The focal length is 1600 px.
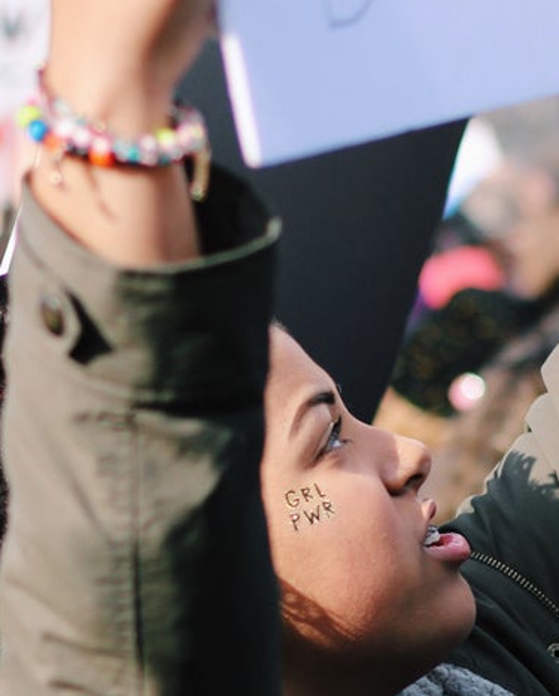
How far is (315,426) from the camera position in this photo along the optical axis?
65.4 inches

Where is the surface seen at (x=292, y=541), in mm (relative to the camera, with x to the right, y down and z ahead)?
(13, 194, 1590)

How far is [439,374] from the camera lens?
14.7 feet

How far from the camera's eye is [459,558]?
1.64m

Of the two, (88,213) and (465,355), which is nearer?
(88,213)

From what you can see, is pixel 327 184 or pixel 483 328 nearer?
pixel 327 184

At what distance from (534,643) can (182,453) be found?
3.43 ft

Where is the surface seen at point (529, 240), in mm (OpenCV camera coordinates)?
(761, -326, 4856)

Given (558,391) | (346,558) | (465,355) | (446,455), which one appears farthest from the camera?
(465,355)

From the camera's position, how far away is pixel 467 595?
1626 millimetres

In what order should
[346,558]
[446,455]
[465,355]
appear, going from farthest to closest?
1. [465,355]
2. [446,455]
3. [346,558]

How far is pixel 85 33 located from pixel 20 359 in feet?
0.66

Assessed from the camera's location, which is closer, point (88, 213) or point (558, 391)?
point (88, 213)

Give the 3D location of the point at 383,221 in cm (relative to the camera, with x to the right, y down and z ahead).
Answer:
(15, -18, 228)

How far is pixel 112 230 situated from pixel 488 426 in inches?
112

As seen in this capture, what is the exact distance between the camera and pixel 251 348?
95 centimetres

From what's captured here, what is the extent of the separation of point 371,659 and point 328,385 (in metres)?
0.31

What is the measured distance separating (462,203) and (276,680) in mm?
4144

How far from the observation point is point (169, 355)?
91cm

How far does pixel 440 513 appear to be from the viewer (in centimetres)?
361

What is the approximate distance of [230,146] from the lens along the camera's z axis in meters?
2.12

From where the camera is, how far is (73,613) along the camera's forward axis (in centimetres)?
96

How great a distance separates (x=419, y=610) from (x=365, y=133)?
0.68 m
